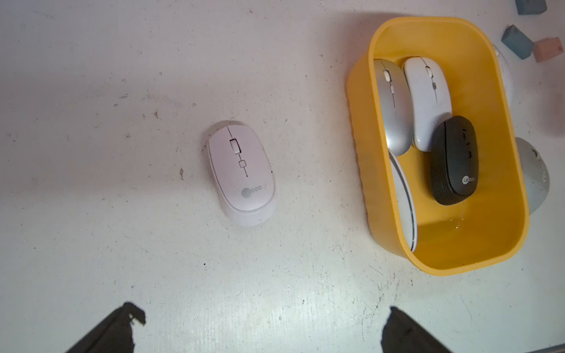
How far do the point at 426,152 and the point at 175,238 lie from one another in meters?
0.31

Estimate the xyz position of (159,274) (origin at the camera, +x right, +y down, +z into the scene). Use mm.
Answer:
(-121, 90, 245)

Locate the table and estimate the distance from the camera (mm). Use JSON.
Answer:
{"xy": [44, 109], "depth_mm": 228}

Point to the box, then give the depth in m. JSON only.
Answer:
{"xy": [449, 267], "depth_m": 0.271}

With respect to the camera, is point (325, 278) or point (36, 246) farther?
point (325, 278)

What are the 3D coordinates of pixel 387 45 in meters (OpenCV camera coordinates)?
(0.119, -0.142, 0.316)

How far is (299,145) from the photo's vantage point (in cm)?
30.3

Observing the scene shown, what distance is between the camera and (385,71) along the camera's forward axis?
0.32 m

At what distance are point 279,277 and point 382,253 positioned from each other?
0.13m

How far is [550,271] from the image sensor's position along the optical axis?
38.9 centimetres

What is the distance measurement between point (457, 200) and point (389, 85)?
0.476 ft

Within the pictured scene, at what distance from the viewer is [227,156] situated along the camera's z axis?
10.03 inches

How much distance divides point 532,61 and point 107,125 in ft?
1.89

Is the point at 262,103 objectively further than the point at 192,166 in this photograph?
Yes

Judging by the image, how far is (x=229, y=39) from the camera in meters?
0.29

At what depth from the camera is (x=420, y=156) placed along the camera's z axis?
0.34 metres

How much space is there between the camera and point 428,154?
34.7cm

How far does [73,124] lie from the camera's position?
0.23m

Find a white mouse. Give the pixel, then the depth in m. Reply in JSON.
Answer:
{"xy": [241, 173], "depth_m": 0.251}
